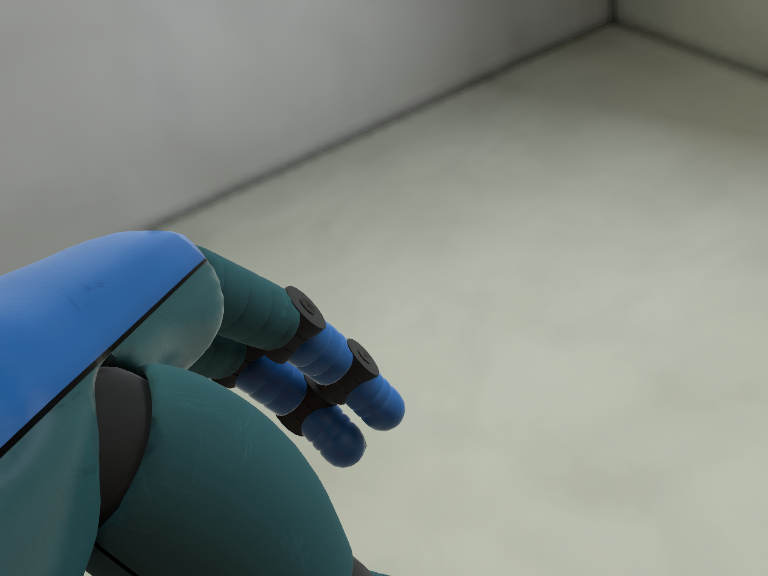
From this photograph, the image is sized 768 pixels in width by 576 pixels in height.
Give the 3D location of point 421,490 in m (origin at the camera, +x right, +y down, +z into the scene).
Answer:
(0.050, 0.272, 0.846)

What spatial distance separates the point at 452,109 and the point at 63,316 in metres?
1.579

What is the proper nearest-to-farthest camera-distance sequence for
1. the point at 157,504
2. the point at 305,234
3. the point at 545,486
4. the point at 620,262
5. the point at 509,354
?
the point at 157,504 < the point at 545,486 < the point at 509,354 < the point at 620,262 < the point at 305,234

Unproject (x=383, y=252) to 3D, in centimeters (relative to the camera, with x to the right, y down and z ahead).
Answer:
(-0.1, -7.0, 123.6)

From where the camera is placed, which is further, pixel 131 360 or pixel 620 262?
pixel 620 262

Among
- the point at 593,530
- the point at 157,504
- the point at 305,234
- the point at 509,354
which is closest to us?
the point at 157,504

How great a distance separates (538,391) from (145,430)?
879mm

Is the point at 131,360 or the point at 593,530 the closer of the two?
the point at 131,360

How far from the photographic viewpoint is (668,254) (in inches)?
40.92

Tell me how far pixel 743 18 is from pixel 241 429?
5.155 ft

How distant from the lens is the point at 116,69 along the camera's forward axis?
1.313 m

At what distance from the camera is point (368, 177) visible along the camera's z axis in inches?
57.09

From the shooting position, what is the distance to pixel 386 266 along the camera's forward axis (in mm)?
1203

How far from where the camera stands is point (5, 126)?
4.242 feet

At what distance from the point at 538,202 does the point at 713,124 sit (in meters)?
0.396

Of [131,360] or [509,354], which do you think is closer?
[131,360]

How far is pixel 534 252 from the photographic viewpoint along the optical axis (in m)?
1.125

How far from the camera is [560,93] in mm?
1500

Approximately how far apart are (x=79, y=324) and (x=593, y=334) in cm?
95.0

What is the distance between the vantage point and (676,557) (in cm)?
70.6

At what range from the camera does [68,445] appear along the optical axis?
0.068m

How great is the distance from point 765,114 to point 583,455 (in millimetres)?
855

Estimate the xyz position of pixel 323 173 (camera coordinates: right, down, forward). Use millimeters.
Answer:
(-145, -275, 1515)
